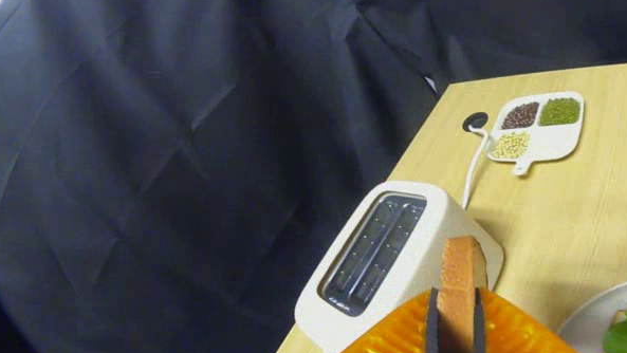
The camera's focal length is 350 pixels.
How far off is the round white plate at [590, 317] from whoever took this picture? 9.1 in
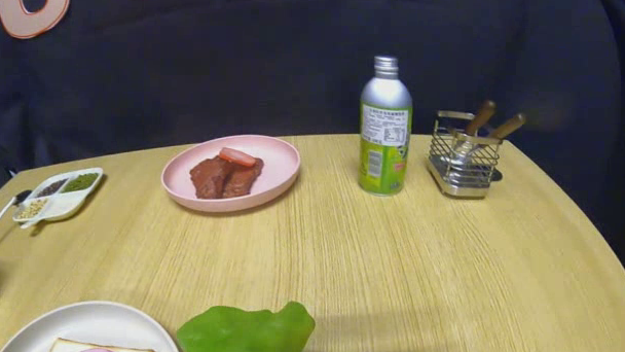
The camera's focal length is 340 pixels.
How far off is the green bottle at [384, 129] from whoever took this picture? 15.5 in
